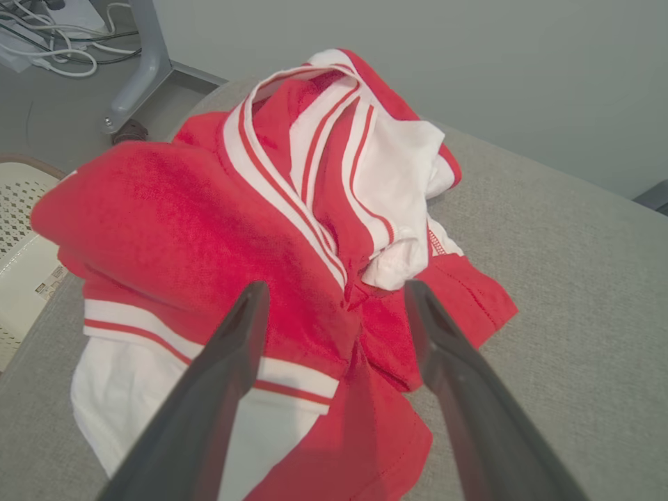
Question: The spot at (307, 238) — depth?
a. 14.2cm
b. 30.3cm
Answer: a

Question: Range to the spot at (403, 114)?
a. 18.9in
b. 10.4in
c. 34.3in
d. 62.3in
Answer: b

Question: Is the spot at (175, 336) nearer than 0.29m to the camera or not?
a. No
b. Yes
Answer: b

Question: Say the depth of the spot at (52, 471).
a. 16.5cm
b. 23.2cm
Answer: a

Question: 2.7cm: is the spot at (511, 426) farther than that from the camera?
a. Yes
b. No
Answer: a

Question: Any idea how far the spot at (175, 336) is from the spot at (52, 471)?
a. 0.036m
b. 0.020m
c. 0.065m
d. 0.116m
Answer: d

